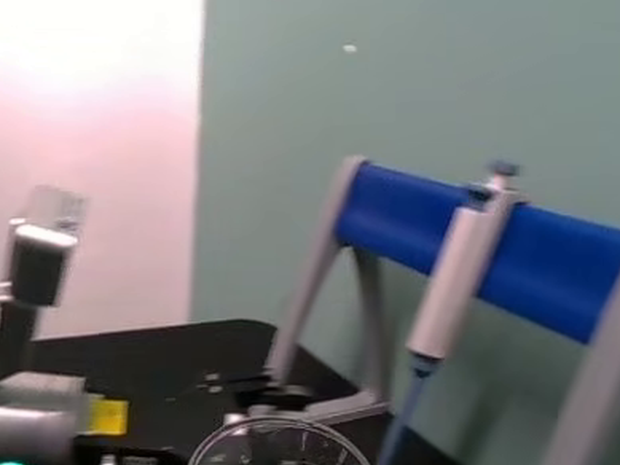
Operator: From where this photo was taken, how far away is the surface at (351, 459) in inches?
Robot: 6.4 inches
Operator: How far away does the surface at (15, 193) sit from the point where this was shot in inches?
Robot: 38.1 inches
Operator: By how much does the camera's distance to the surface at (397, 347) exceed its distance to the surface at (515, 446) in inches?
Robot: 4.9 inches
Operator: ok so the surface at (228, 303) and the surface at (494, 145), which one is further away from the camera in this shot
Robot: the surface at (228, 303)
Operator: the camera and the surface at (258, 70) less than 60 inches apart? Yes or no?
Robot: yes
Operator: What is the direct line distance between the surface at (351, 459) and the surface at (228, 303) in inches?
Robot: 34.5 inches
